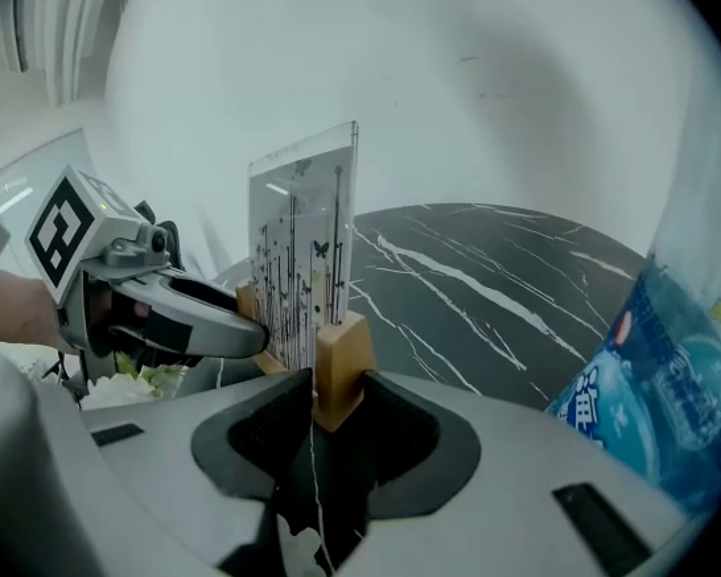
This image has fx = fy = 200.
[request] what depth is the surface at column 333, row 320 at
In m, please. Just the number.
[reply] 0.103
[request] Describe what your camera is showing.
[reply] Two grippers are at a clear panel with dark butterfly and stem patterns on a wooden base, on a dark marbled table with a blue-labelled item at the right.
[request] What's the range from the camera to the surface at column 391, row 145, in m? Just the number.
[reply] 0.375
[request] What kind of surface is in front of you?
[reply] A black table with white marble-like veins
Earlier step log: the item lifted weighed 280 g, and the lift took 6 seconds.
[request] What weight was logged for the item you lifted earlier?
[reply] The logged weight was 280 g.
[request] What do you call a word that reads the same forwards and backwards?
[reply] A palindrome
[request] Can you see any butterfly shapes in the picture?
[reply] Yes, there are dark butterfly shapes on the clear panel.
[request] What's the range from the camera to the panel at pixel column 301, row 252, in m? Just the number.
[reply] 0.105
